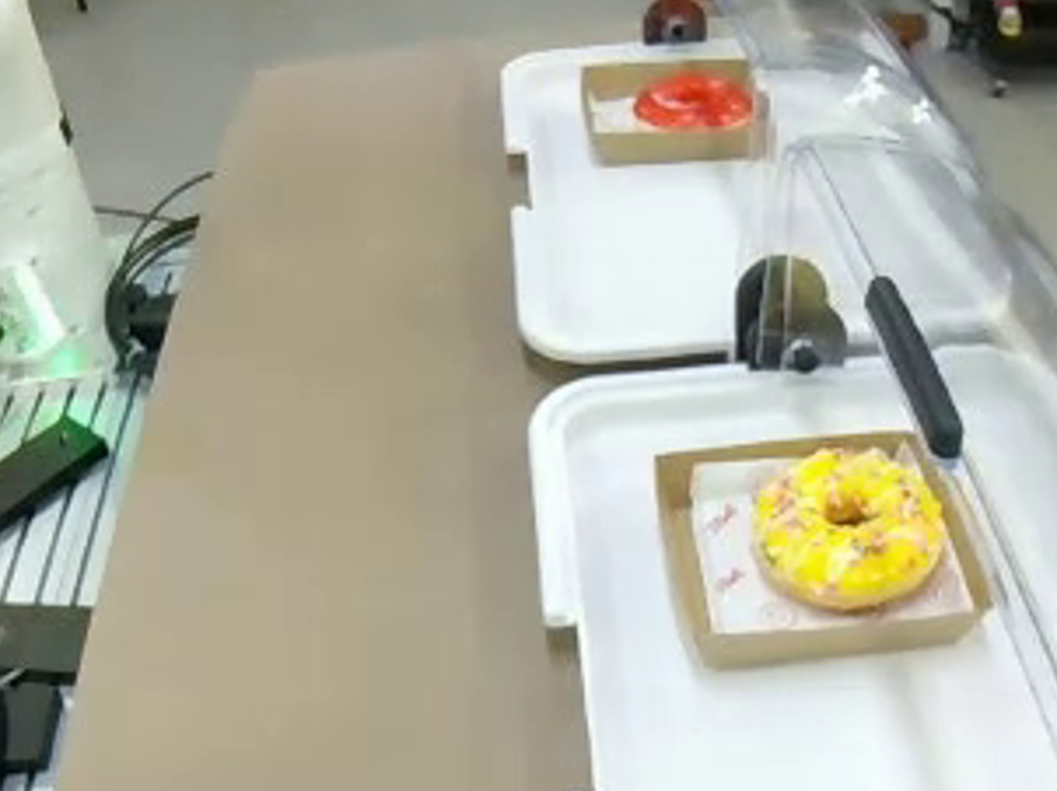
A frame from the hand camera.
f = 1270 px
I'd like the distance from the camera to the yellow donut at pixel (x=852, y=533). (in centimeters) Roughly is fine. The yellow donut at pixel (x=852, y=533) sits about 60 centimeters away.
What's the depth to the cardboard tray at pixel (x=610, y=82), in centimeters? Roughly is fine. Estimated at 101 centimeters.
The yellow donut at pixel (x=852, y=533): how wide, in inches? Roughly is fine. Best guess: 4 inches.
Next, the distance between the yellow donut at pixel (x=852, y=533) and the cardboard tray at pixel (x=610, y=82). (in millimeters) About 567 millimeters.
